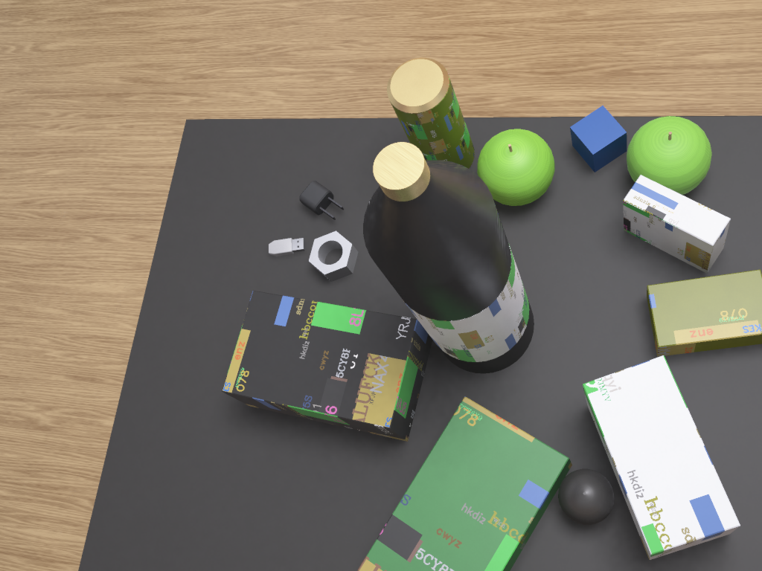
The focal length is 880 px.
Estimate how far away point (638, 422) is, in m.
0.639
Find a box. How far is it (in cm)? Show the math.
Position in the image: (659, 459)
Edge pixels: (624, 369), (695, 544)
Apparent span = √((695 - 624)² + (544 - 369)²) = 189 px
Real span ≈ 13.1 cm
Distance from the camera = focal length · real span / apparent span = 880 · 13.1 / 189 = 61.0 cm
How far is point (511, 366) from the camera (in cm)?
75.8
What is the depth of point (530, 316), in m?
0.737
